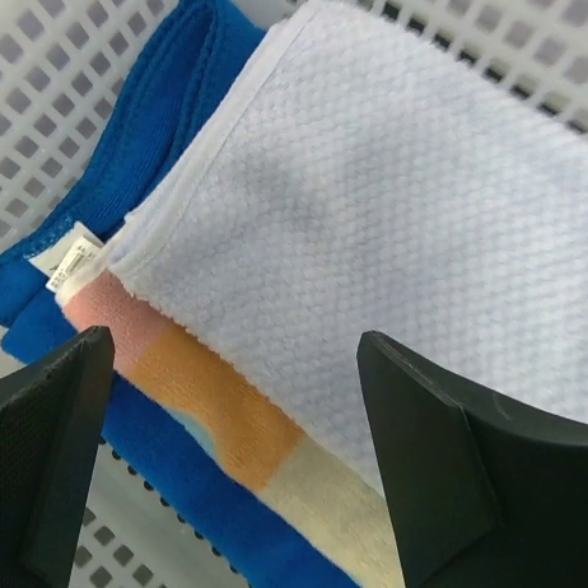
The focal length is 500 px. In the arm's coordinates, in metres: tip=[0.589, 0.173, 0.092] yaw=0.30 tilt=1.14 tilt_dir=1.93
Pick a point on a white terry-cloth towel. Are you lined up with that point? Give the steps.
White terry-cloth towel: pixel (363, 187)
Where the gripper would land if lowered straight down: (244, 355)
Error right in the picture ≈ 0.042 m
Error up in the picture ≈ 0.058 m
Picture right, in the arm's axes = (cos(yaw), sin(yaw)) = (cos(0.30), sin(0.30)) = (0.955, 0.296)
Picture up, in the arm's axes = (-sin(yaw), cos(yaw)) = (-0.296, 0.955)
Move = error right * picture right + error up * picture up = 0.042 * (0.955, 0.296) + 0.058 * (-0.296, 0.955) = (0.023, 0.068) m
Target = tip + move = (0.589, 0.173) + (0.023, 0.068) = (0.612, 0.241) m
Distance to move = sqrt(0.023^2 + 0.068^2) = 0.072 m
Lined up (within 0.02 m)? 0.072 >= 0.02, so no
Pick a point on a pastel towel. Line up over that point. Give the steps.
Pastel towel: pixel (264, 451)
Where the gripper would land if lowered straight down: (244, 355)
Error right in the picture ≈ 0.005 m
Error up in the picture ≈ -0.032 m
Picture right, in the arm's axes = (cos(yaw), sin(yaw)) = (cos(0.30), sin(0.30)) = (0.955, 0.296)
Picture up, in the arm's axes = (-sin(yaw), cos(yaw)) = (-0.296, 0.955)
Move = error right * picture right + error up * picture up = 0.005 * (0.955, 0.296) + (-0.032) * (-0.296, 0.955) = (0.014, -0.029) m
Target = tip + move = (0.589, 0.173) + (0.014, -0.029) = (0.603, 0.144) m
Distance to move = sqrt(0.014^2 + (-0.029)^2) = 0.032 m
Lined up before moving (within 0.02 m)? 0.032 >= 0.02, so no
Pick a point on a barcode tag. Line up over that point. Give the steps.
Barcode tag: pixel (83, 251)
Where the gripper would land if lowered straight down: (244, 355)
Error right in the picture ≈ -0.060 m
Error up in the picture ≈ 0.039 m
Picture right, in the arm's axes = (cos(yaw), sin(yaw)) = (cos(0.30), sin(0.30)) = (0.955, 0.296)
Picture up, in the arm's axes = (-sin(yaw), cos(yaw)) = (-0.296, 0.955)
Move = error right * picture right + error up * picture up = -0.060 * (0.955, 0.296) + 0.039 * (-0.296, 0.955) = (-0.069, 0.019) m
Target = tip + move = (0.589, 0.173) + (-0.069, 0.019) = (0.520, 0.192) m
Distance to move = sqrt((-0.069)^2 + 0.019^2) = 0.072 m
Lined up before moving (within 0.02 m)? 0.072 >= 0.02, so no
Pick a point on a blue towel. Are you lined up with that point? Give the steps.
Blue towel: pixel (259, 542)
Where the gripper would land if lowered straight down: (244, 355)
Error right in the picture ≈ 0.001 m
Error up in the picture ≈ -0.066 m
Picture right, in the arm's axes = (cos(yaw), sin(yaw)) = (cos(0.30), sin(0.30)) = (0.955, 0.296)
Picture up, in the arm's axes = (-sin(yaw), cos(yaw)) = (-0.296, 0.955)
Move = error right * picture right + error up * picture up = 0.001 * (0.955, 0.296) + (-0.066) * (-0.296, 0.955) = (0.020, -0.063) m
Target = tip + move = (0.589, 0.173) + (0.020, -0.063) = (0.609, 0.110) m
Distance to move = sqrt(0.020^2 + (-0.063)^2) = 0.066 m
Lined up (within 0.02 m)? 0.066 >= 0.02, so no
